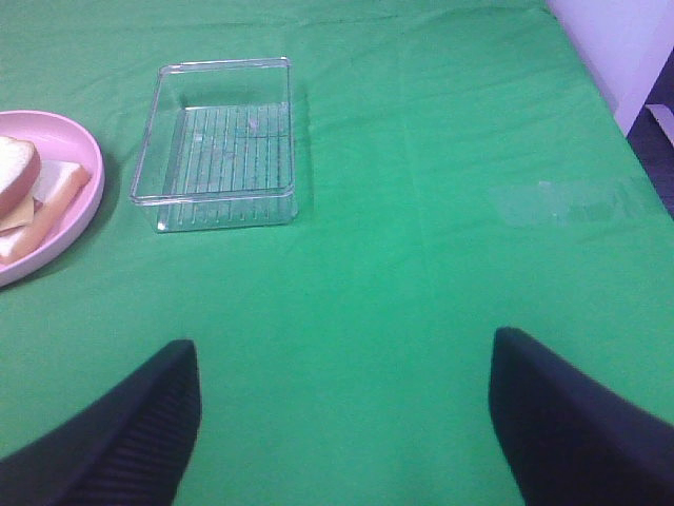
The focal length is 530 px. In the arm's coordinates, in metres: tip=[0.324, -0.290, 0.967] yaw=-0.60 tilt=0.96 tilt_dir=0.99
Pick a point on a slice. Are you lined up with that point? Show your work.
Slice: pixel (19, 158)
Spot straight below the gripper: below the image
Offset right in the image ≈ -0.266 m
Offset up in the image ≈ 0.267 m
Image right, in the arm's axes = (cos(yaw), sin(yaw)) = (cos(-0.60), sin(-0.60)) = (0.825, -0.565)
Image up, in the arm's axes = (-sin(yaw), cos(yaw)) = (0.565, 0.825)
Move = offset right × image right + offset up × image up = -0.266 × (0.825, -0.565) + 0.267 × (0.565, 0.825) = (-0.069, 0.371) m
New position = tip + move = (0.324, -0.290) + (-0.069, 0.371) = (0.255, 0.081) m
Distance to move = √((-0.069)² + 0.371²) = 0.377 m
Lined up (within 0.02 m)? 0.377 ≥ 0.02, so no
